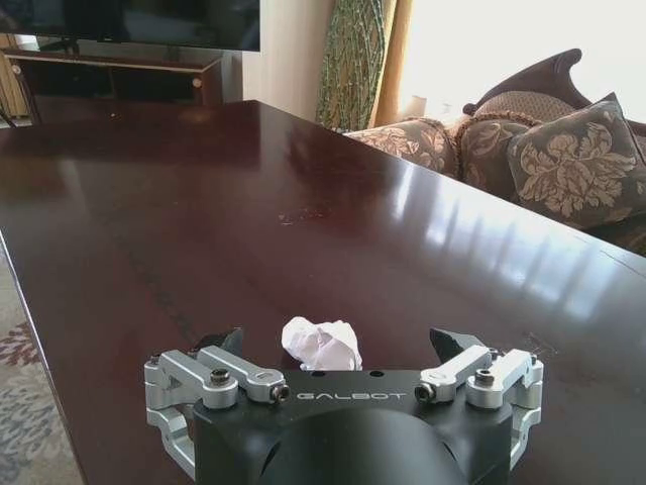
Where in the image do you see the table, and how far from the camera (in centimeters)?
[203, 202], 39.8 centimeters

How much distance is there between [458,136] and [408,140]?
0.235m

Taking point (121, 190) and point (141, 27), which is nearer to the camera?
point (121, 190)

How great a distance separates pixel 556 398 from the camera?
0.738 ft

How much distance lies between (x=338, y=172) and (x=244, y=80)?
2.223 m

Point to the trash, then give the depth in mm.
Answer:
(321, 345), 223 mm

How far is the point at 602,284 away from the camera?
1.076 feet

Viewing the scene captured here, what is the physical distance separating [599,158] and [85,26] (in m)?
2.304

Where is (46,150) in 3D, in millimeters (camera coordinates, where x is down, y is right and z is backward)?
(-117, -331, -477)

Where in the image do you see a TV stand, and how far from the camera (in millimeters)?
(112, 71), 2047 millimeters

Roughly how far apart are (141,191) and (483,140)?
49.95 inches

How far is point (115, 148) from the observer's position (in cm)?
50.4

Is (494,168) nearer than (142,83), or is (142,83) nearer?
(494,168)

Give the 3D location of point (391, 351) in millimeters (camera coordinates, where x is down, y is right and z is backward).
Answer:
(66, 46, -248)

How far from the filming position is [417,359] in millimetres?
244

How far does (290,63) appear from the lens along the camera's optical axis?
2613 mm

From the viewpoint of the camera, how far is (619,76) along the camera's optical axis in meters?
1.739

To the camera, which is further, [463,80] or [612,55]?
[463,80]

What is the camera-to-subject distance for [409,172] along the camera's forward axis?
0.513 meters

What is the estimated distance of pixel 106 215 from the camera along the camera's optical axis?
0.360m
